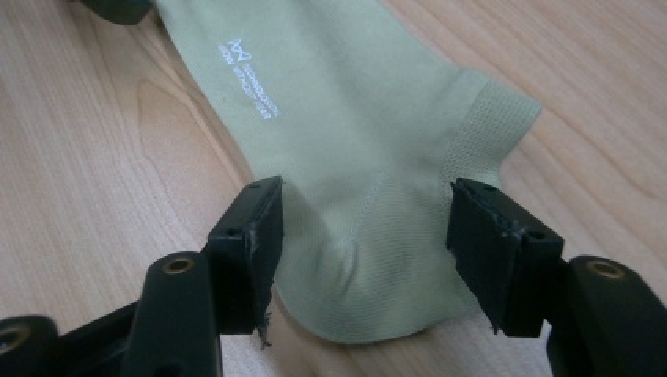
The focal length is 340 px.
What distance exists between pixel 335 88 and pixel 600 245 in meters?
0.103

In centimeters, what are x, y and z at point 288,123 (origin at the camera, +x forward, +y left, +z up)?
(10.7, 1.4, 2.0)

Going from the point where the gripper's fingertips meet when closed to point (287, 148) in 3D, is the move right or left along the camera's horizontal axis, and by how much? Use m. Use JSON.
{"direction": "left", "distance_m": 0.023}

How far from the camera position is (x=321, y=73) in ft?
0.383

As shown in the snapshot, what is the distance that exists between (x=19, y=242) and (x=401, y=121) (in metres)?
0.135

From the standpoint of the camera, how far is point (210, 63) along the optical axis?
0.400 feet

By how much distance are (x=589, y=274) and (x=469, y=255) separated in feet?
0.080

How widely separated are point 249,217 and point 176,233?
58mm

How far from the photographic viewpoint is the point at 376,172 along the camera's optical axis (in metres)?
0.098

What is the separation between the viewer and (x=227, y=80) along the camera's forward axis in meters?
0.117

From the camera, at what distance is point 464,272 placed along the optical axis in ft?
0.275

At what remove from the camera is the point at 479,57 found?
0.139 metres

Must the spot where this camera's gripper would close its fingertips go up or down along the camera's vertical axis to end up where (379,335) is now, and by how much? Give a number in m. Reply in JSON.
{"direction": "down", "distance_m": 0.032}

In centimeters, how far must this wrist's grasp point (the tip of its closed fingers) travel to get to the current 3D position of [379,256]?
2.4

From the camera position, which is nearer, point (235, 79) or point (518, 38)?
point (235, 79)

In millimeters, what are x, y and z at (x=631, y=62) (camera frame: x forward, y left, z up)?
(137, -121, 51)

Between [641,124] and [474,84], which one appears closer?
[474,84]

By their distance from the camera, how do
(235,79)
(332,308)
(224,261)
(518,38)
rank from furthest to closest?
(518,38) → (235,79) → (332,308) → (224,261)

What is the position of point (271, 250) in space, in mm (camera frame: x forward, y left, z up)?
(80, 14, -15)

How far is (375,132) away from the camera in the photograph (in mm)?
102

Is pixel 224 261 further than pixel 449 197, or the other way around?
pixel 449 197

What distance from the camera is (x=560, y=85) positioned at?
0.440 ft

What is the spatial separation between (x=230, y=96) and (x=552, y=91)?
122 mm

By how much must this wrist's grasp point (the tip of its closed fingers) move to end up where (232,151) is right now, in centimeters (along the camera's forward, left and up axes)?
(1.5, 4.6, 2.0)

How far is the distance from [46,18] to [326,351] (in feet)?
0.593

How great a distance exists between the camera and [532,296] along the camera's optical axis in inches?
2.64

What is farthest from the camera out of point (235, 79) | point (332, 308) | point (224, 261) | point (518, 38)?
point (518, 38)
